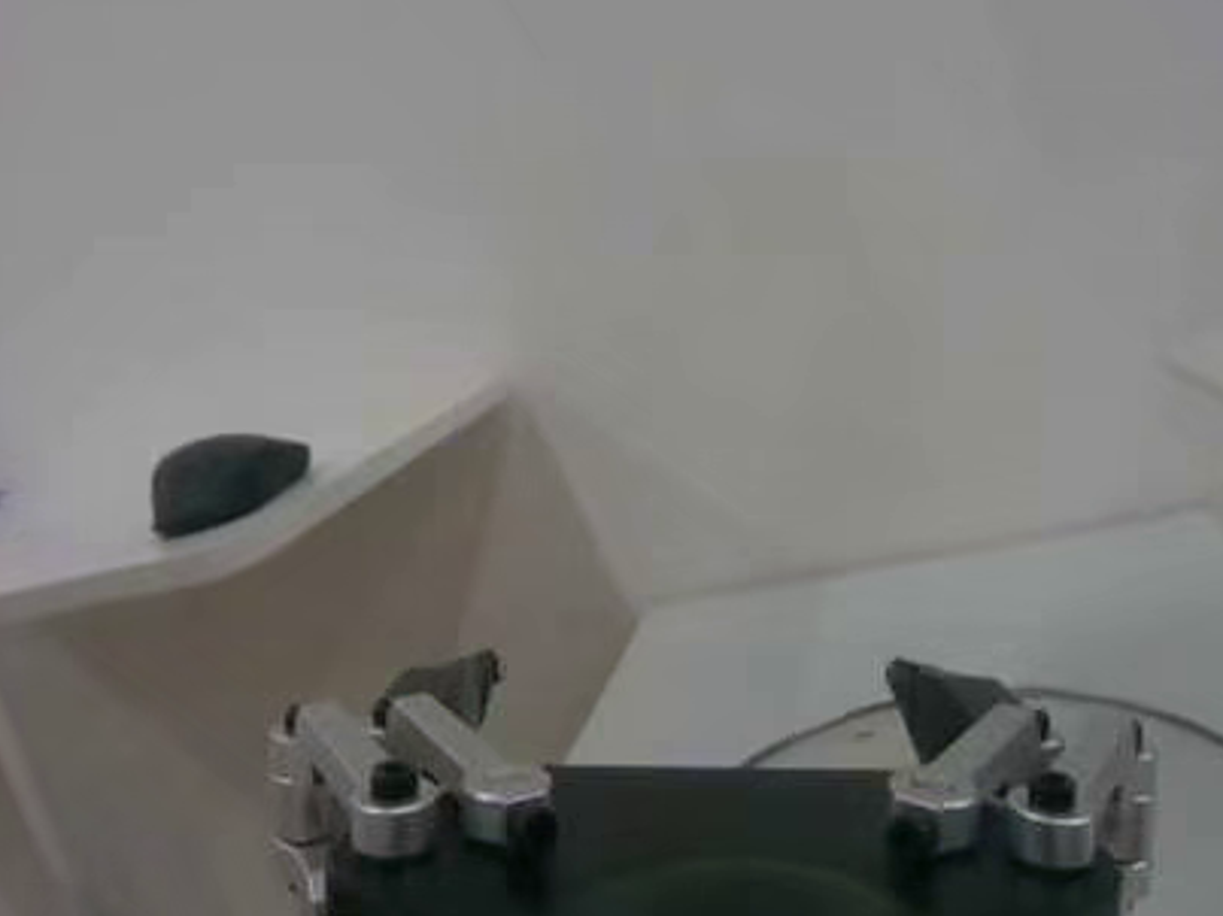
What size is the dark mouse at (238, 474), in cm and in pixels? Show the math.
Real size ≈ 8.5 cm
Opposite edges: (153, 496), (306, 458)
Apparent size = sqrt((306 - 153)^2 + (496 - 458)^2) = 158 px
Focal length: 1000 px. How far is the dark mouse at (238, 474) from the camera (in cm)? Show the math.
Distance = focal length * real size / apparent size = 1000 * 8.5 / 158 = 53.8 cm
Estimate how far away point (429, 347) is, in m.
0.792
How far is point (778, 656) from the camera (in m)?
0.653
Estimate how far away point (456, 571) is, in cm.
84.6
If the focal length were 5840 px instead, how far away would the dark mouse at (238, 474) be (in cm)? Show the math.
Distance = focal length * real size / apparent size = 5840 * 8.5 / 158 = 314.2 cm
